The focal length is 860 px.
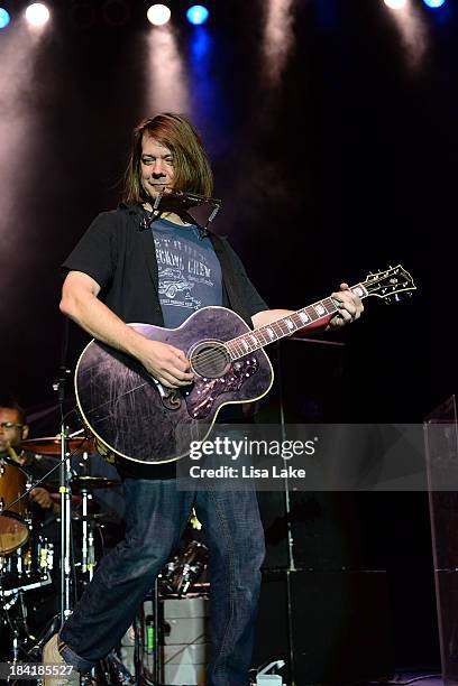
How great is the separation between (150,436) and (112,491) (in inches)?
159

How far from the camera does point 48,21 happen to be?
697 cm

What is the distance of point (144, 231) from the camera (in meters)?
3.22

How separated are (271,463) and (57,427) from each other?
2.37 metres

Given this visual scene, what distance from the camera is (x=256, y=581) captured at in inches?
117

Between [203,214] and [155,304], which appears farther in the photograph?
[203,214]

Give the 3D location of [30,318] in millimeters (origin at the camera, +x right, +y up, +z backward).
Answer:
(-1602, 195, -6918)

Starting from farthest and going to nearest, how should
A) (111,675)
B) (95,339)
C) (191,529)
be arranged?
1. (191,529)
2. (111,675)
3. (95,339)

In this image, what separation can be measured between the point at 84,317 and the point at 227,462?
70 cm

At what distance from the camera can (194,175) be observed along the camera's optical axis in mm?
3365

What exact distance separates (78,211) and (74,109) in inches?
32.8

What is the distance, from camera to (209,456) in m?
2.93

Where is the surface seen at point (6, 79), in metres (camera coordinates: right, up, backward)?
(-1.81, 2.15, -6.95)

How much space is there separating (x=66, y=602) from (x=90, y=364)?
6.19 ft

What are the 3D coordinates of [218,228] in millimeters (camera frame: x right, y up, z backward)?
(-87, 936, -6961)

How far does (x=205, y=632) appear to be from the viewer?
582 centimetres

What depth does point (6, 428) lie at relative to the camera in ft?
21.3

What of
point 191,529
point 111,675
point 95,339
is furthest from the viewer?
point 191,529

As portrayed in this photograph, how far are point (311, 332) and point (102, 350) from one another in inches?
34.7

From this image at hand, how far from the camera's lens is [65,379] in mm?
4441

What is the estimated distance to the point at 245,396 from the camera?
3041 mm

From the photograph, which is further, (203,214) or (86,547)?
(203,214)

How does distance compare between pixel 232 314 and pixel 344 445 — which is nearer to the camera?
pixel 232 314
